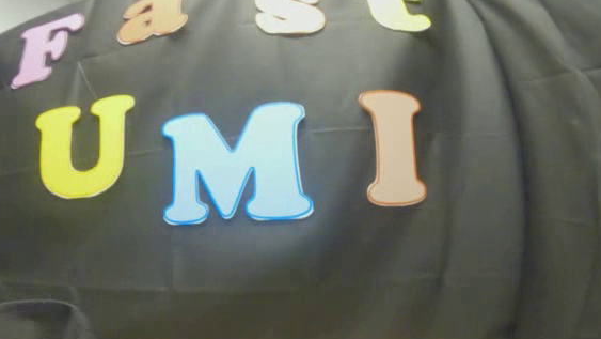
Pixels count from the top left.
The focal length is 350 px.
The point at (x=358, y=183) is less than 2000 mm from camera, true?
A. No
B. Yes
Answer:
B
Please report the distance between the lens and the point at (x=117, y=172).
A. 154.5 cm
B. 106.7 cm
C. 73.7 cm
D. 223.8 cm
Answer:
C
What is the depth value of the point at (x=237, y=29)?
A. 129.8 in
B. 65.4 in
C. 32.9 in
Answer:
C
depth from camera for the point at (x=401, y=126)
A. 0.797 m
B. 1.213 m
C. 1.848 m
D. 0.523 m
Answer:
A
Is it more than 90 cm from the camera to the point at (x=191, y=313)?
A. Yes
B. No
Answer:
B
